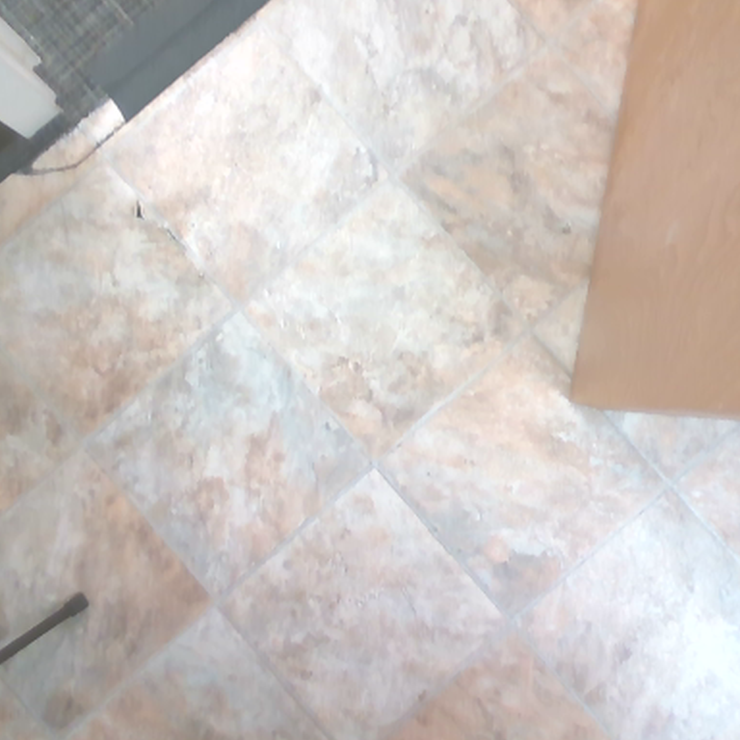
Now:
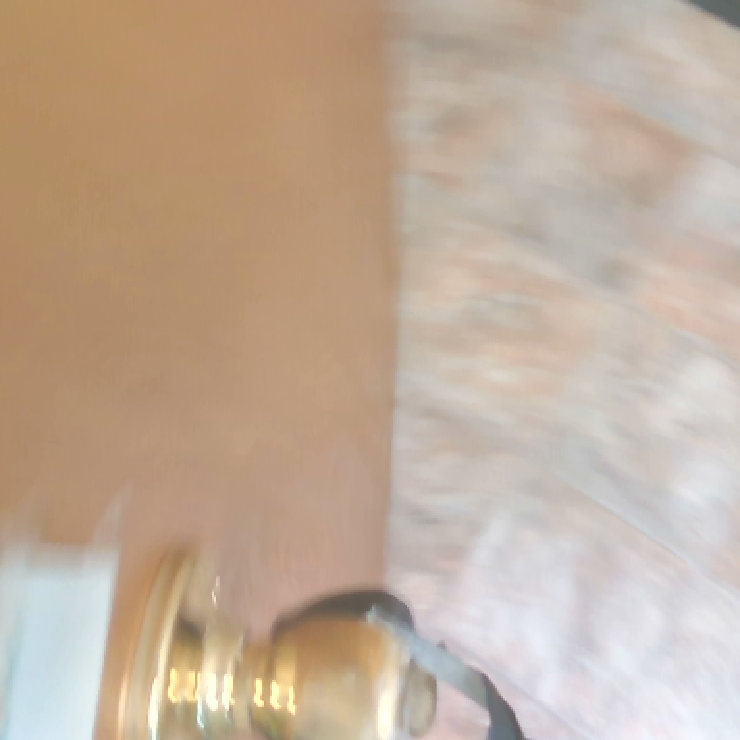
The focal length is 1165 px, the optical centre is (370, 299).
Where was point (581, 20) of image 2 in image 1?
out of view
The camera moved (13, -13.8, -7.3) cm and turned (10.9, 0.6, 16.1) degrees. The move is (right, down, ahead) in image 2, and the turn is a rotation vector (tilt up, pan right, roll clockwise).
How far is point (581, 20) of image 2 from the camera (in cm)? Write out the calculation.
Same point in image 1: out of view, so can't triangulate
Estimated depth: about 131.7 cm
